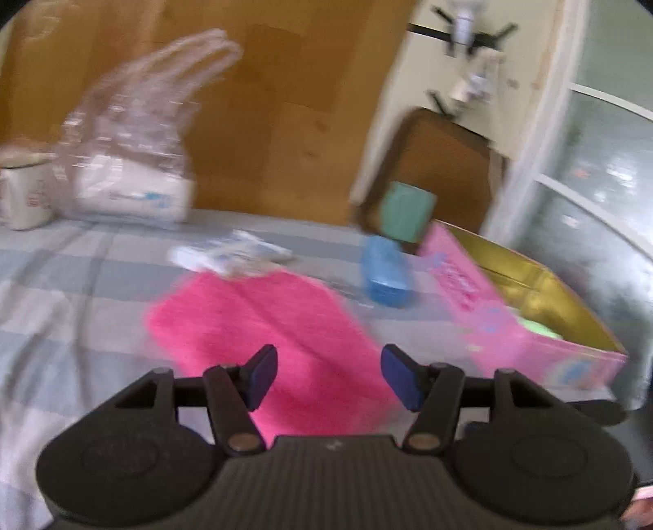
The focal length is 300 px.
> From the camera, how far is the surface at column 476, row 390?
8.8cm
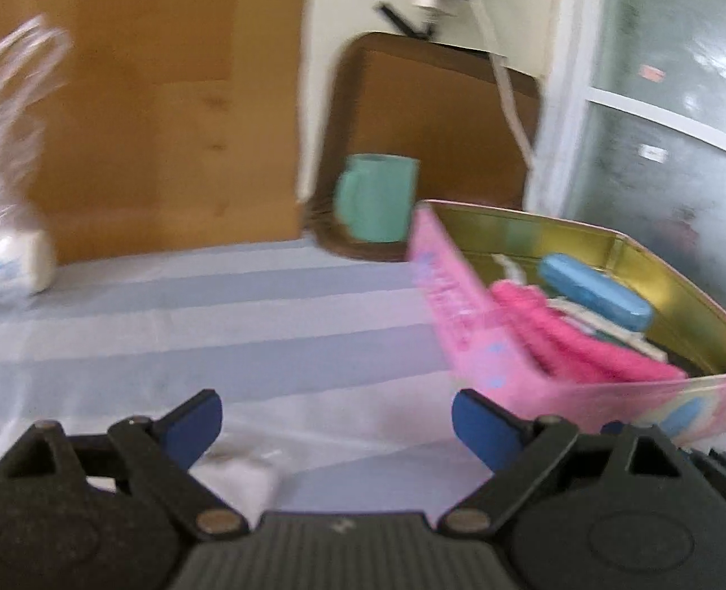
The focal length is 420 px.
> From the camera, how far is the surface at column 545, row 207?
69.1cm
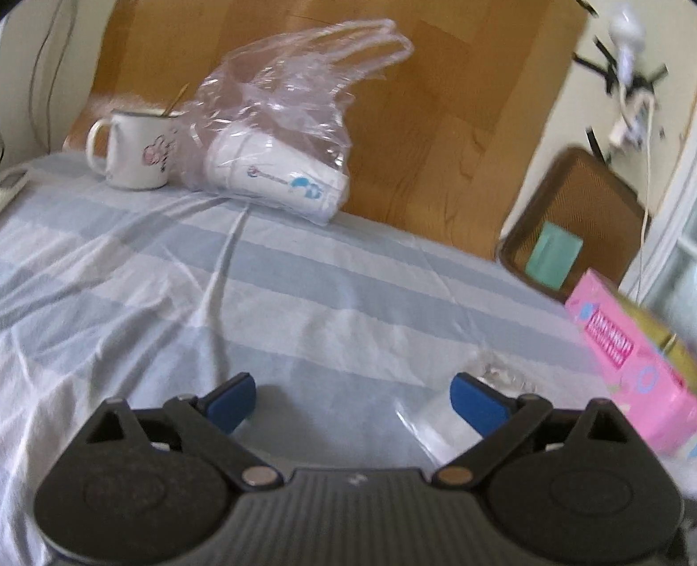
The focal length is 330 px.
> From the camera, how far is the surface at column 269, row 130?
32.7cm
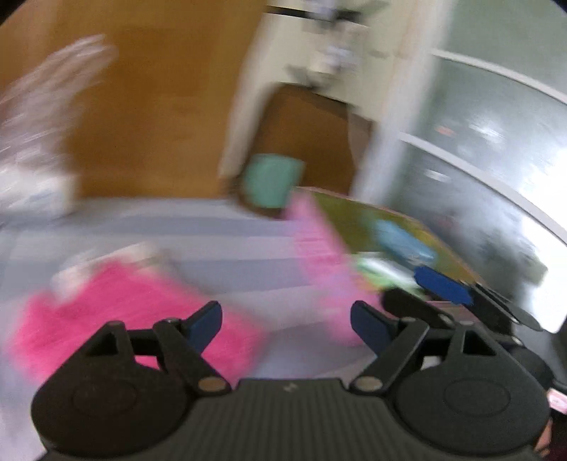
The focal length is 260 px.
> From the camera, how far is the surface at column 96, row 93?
31.9cm
